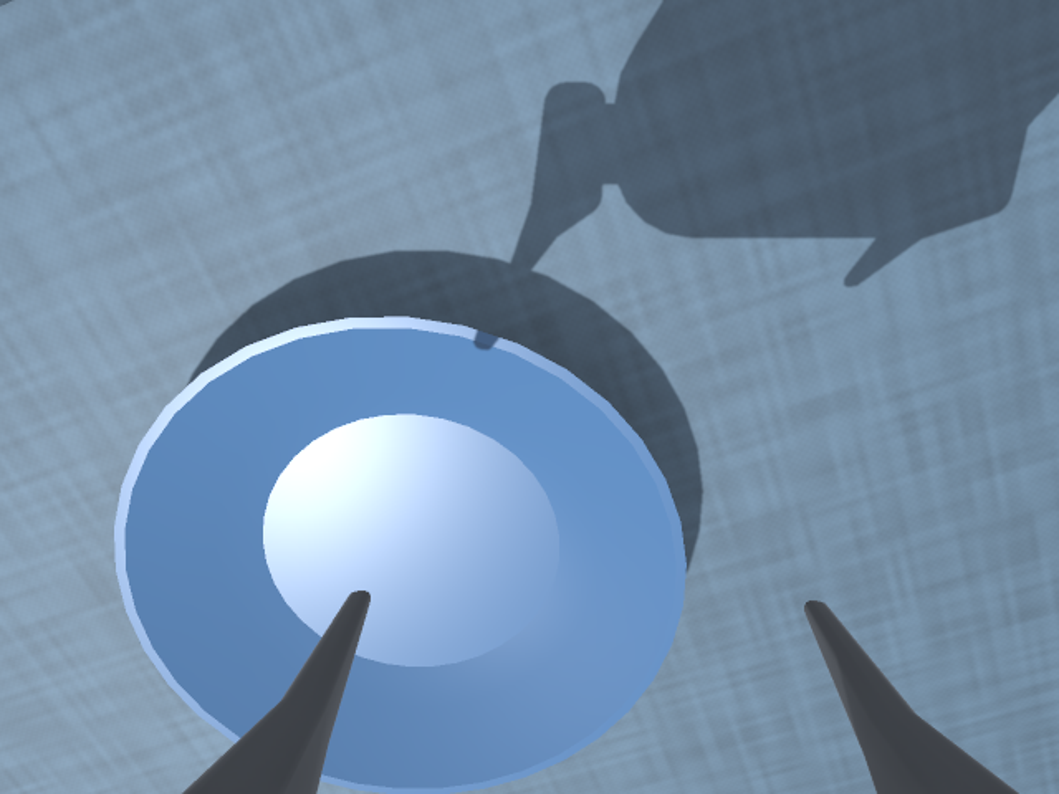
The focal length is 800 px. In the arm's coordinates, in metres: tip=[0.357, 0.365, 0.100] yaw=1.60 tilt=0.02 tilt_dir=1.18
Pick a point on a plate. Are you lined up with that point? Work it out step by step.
Plate: pixel (417, 511)
Where the gripper would land: (568, 439)
Gap right in the picture: about -0.046 m
Gap up in the picture: about -0.031 m
Picture right, in the arm's axes = (cos(yaw), sin(yaw)) = (cos(1.60), sin(1.60)) = (-0.029, 1.000)
Picture up, in the arm's axes = (-sin(yaw), cos(yaw)) = (-1.000, -0.029)
Move = gap right * picture right + gap up * picture up = -0.046 * (-0.029, 1.000) + (-0.031) * (-1.000, -0.029) = (0.032, -0.045) m
Goal = tip + move = (0.357, 0.365) + (0.032, -0.045) = (0.389, 0.320) m
Distance to move = sqrt(0.032^2 + (-0.045)^2) = 0.055 m
Lined up (within 0.02 m)? 0.055 >= 0.02, so no
